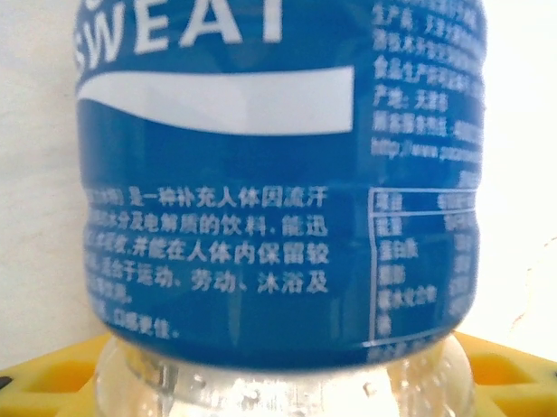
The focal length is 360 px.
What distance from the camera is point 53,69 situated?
0.085 m

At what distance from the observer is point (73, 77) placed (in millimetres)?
86

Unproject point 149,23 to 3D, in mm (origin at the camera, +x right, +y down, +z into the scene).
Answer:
(-20, -28, 53)

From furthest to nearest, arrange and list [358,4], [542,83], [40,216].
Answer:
1. [542,83]
2. [40,216]
3. [358,4]

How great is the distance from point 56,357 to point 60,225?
33 mm

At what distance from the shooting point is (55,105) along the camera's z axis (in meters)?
0.086

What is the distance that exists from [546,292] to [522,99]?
0.065 m

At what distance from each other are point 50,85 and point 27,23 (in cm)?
1.5

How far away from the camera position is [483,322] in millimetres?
115

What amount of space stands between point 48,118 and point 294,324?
0.078m

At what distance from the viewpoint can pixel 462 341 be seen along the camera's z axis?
2.98 inches

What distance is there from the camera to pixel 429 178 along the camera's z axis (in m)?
0.058

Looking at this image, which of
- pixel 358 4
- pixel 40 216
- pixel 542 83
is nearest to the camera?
pixel 358 4

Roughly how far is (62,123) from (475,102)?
0.092m

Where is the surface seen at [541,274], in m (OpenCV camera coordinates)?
(0.088, 0.022, 0.118)

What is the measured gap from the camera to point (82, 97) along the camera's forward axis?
0.208ft

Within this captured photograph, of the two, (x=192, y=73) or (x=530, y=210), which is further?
(x=530, y=210)

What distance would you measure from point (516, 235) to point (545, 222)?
0.012 metres

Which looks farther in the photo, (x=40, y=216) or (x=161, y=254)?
(x=40, y=216)

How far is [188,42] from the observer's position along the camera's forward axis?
51 mm

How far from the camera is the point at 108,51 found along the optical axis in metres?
0.057

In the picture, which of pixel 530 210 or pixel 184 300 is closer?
pixel 184 300

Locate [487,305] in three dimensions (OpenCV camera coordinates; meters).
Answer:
(0.068, 0.032, 0.115)
